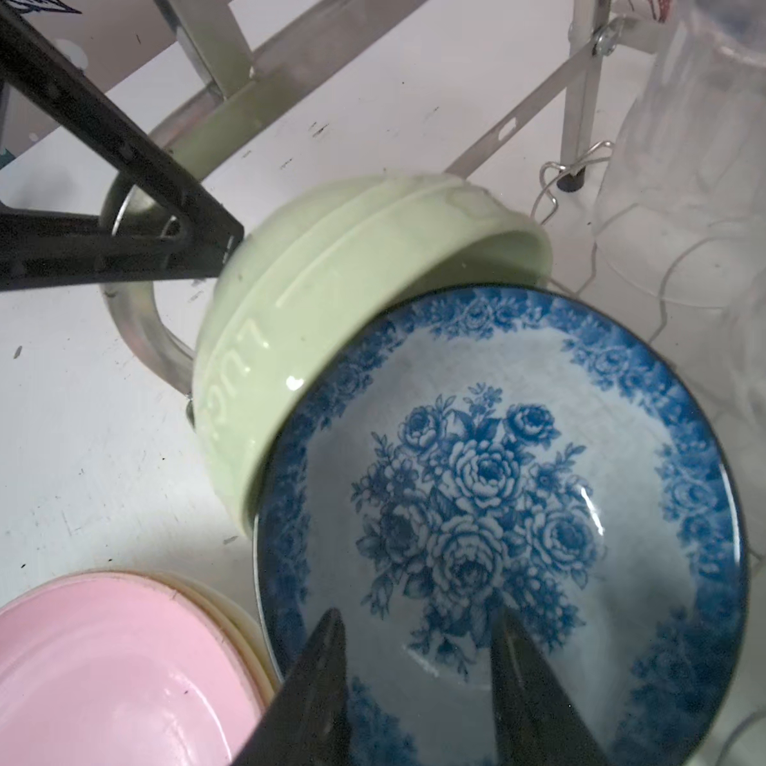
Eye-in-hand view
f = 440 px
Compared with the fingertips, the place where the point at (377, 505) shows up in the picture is higher.
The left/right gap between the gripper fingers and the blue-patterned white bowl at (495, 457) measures 1 in to the right.
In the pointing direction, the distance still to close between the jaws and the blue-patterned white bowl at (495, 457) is 2 in.
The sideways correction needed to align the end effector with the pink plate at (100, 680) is 5 in to the left.
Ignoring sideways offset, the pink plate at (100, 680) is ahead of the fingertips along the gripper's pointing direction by 2 in.
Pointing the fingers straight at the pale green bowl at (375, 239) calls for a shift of 0 in to the left and 3 in up.
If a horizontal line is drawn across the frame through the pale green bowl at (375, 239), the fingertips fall below it.
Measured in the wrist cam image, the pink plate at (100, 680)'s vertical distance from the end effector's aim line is 4 in down.
